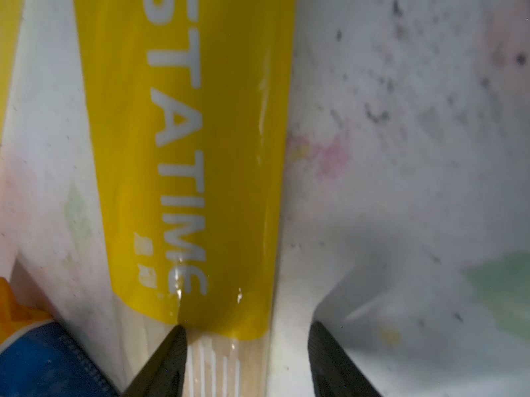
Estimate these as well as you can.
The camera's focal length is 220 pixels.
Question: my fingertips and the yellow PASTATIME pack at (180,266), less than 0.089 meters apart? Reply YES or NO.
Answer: YES

